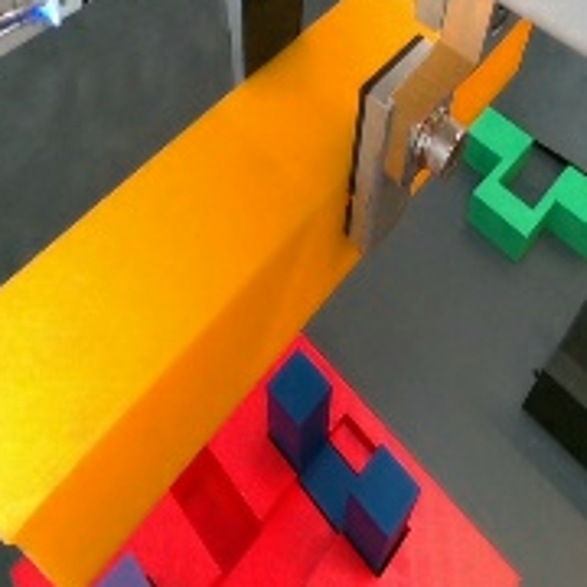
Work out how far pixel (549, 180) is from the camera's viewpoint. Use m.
The camera is 0.558 m from pixel (549, 180).

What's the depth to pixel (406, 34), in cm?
Approximately 16.5 cm.

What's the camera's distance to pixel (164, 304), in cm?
Looks like 11.7 cm.

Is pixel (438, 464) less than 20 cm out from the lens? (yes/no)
no

